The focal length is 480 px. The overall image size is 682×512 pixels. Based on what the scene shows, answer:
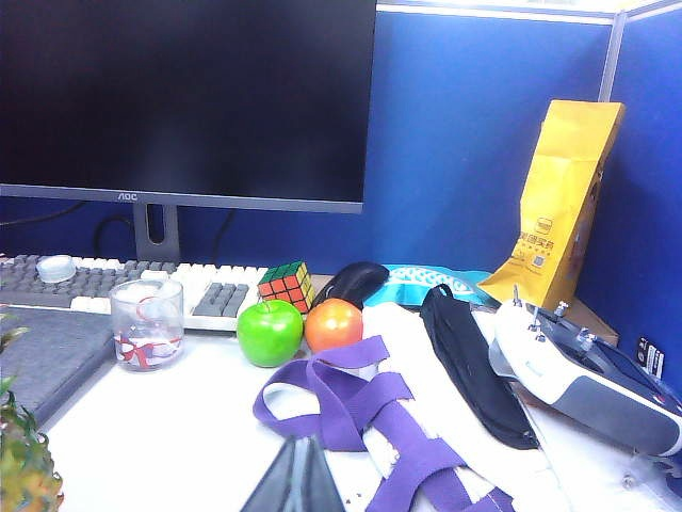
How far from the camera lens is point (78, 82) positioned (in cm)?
59.3

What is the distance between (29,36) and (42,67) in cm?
3.7

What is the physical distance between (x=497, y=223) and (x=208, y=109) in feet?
1.556

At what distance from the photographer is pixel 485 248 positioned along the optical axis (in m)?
0.802

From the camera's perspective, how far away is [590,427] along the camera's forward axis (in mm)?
407

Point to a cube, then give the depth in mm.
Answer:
(285, 287), 655 mm

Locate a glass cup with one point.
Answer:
(147, 323)

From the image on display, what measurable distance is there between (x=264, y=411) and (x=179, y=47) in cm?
43.4

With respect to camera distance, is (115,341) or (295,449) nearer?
(295,449)

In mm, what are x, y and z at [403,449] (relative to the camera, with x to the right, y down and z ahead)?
(46, 159, 395)

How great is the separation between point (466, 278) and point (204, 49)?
0.487m

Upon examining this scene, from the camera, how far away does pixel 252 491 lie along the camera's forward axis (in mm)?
396

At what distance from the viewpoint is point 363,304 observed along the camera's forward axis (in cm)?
66.4

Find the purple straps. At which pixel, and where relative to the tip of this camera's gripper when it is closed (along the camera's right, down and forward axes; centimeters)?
[352, 411], offset (1.4, 11.0, 36.0)

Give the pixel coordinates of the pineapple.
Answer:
(21, 469)

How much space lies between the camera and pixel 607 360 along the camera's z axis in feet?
1.493

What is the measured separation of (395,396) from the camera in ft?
1.437

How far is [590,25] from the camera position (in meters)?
0.707

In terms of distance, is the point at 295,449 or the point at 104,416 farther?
the point at 104,416

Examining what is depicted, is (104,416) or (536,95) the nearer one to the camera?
(104,416)

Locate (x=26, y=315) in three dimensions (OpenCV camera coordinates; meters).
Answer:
(-0.398, 0.076, 0.604)
